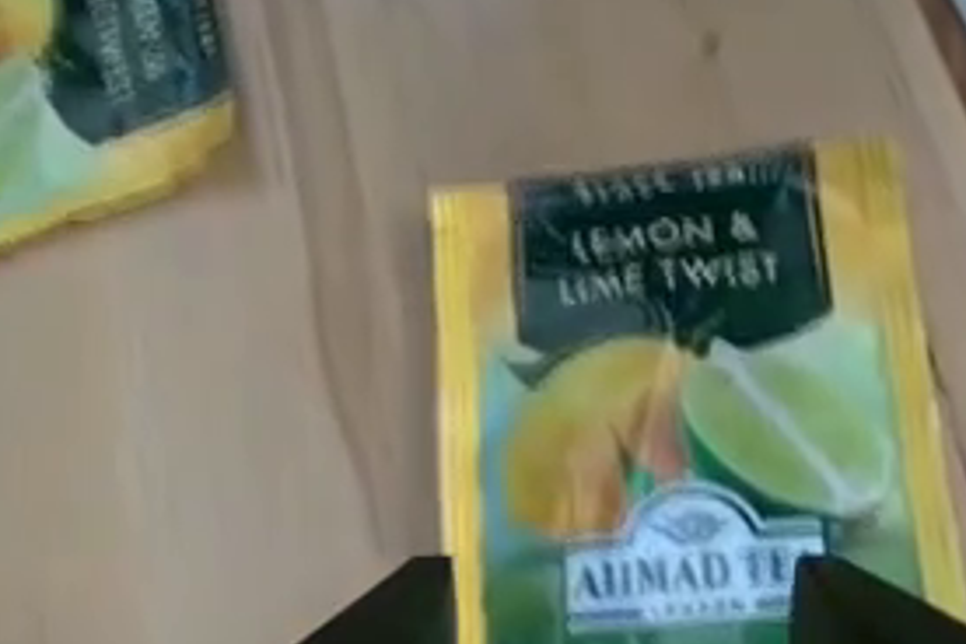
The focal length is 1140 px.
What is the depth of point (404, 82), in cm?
17.4
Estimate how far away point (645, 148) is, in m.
0.163
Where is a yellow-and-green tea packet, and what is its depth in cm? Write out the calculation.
Pixel: (691, 439)
Edge pixels: (443, 464), (933, 404)
Apparent size = √((933 - 443)² + (464 - 404)²) = 494 px
True size ≈ 6.3 cm
Depth = focal length × true size / apparent size = 1140 × 6.3 / 494 = 14.5 cm
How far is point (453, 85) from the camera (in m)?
0.172
